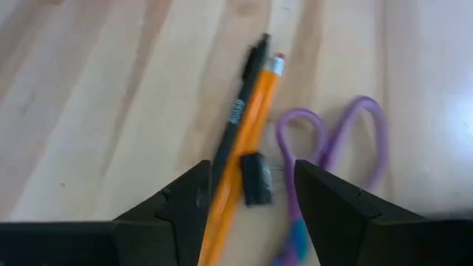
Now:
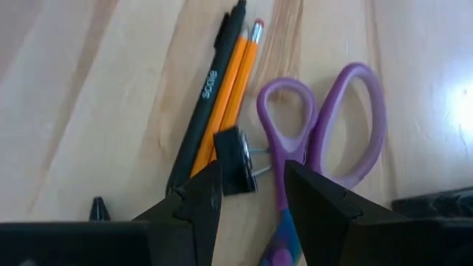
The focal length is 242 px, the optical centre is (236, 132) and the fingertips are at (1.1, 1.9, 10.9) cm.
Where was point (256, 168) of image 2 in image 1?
[273, 184]
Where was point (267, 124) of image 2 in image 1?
[284, 145]
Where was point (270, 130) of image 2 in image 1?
[285, 150]
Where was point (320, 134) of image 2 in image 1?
[330, 157]
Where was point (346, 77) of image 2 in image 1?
[355, 108]
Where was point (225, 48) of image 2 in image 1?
[251, 79]
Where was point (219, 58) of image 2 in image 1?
[246, 88]
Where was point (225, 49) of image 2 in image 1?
[250, 79]
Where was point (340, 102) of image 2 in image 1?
[348, 131]
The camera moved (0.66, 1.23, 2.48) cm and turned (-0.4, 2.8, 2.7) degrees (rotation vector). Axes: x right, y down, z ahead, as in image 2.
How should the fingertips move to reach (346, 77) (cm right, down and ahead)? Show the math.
Same point in image 1: (355, 108)
Lens distortion: small
Corrected for the turn = (355, 108) rotated by (0.4, -2.8, -2.7) degrees = (339, 102)
Disparity in y = 102 - 77 = 25 px
Pixels from centre = 102 - 132 = -30 px
Depth = (focal length * move down - pixels from centre * move ahead) / disparity = (242 * 1.23 - (-30) * 2.48) / 25 = (297.66 - (-74.4)) / 25 = 372.06 / 25 = 14.9 cm
Right of the camera = (x - centre x) * depth / focal length = (346 - 236) * 14.9 / 242 = 6.8 cm
Down from the camera = (y - centre y) * depth / focal length = (77 - 132) * 14.9 / 242 = -3.4 cm
From the fingertips = (right, down, depth) - fingertips = (6.8, -3.4, 14.9) - (1.1, 1.9, 10.9) = (5.7, -5.3, 4.0) cm
Is that point where the fingertips would close? no
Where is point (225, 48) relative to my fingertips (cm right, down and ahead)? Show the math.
Same point in image 1: (251, 79)
Lens distortion: small
Corrected for the turn = (251, 79) rotated by (0.4, -2.8, -2.7) degrees = (237, 77)
Disparity in y = 77 - 48 = 29 px
Pixels from centre = 77 - 132 = -55 px
Depth = (focal length * move down - pixels from centre * move ahead) / disparity = (242 * 1.23 - (-55) * 2.48) / 29 = (297.66 - (-136.4)) / 29 = 434.06 / 29 = 15.0 cm
Right of the camera = (x - centre x) * depth / focal length = (225 - 236) * 15.0 / 242 = -0.7 cm
Down from the camera = (y - centre y) * depth / focal length = (48 - 132) * 15.0 / 242 = -5.2 cm
From the fingertips = (right, down, depth) - fingertips = (-0.7, -5.2, 15.0) - (1.1, 1.9, 10.9) = (-1.8, -7.1, 4.1) cm
Is that point where the fingertips would close? no
